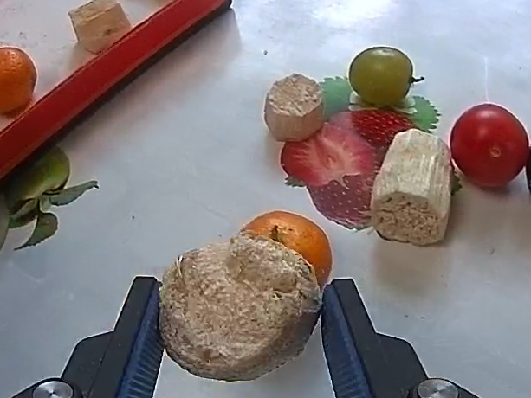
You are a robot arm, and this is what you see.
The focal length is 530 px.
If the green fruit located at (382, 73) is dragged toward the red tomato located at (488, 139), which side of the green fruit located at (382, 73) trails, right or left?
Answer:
Left
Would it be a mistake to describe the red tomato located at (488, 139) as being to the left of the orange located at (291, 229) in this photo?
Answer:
Yes
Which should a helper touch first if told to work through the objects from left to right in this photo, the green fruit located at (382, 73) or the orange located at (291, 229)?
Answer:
The orange
